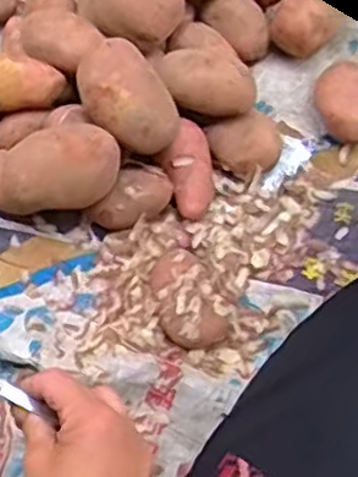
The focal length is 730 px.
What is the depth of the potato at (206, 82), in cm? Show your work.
Endpoints: (156, 66), (256, 100)
Physical span ≈ 11.6 cm
Apparent span = √((256 − 156)² + (100 − 66)²) = 106 px
Depth = focal length × physical span / apparent span = 730 × 11.6 / 106 = 79.9 cm
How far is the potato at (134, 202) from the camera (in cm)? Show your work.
Endpoints: (158, 171), (108, 230)
Physical span ≈ 8.6 cm
Apparent span = √((158 − 108)² + (230 − 171)²) = 77 px
Depth = focal length × physical span / apparent span = 730 × 8.6 / 77 = 81.5 cm
